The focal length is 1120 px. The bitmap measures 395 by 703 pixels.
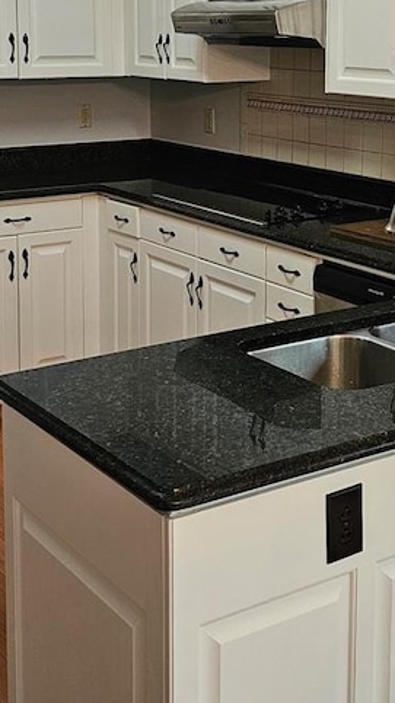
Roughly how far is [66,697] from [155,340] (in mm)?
2568

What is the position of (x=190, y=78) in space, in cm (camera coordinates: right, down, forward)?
(-3, -112, 450)

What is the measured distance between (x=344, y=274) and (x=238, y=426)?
5.32ft

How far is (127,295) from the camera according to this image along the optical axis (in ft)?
15.5

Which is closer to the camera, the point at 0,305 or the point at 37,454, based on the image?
the point at 37,454

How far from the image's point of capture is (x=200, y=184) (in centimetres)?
481

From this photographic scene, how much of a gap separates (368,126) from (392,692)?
2.52 meters

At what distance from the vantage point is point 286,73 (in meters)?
4.46

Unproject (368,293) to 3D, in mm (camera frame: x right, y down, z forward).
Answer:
(506, -172, 3330)

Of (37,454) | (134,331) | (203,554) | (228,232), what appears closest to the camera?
(203,554)

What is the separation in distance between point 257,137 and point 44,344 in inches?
49.4

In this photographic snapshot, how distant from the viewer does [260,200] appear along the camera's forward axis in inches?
173

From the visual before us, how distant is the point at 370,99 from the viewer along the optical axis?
404 centimetres

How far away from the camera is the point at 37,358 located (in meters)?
4.79

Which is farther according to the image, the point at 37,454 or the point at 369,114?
the point at 369,114

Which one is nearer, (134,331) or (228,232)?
(228,232)

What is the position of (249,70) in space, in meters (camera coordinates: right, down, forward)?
(0.21, -1.15, 4.50)

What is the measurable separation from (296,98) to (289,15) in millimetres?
724

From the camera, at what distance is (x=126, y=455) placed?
178 centimetres

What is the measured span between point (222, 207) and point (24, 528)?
7.37ft

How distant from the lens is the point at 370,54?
354cm

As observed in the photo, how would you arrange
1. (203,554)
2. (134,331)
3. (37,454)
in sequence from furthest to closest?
(134,331) > (37,454) > (203,554)

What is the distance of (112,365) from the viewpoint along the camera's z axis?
2.21m
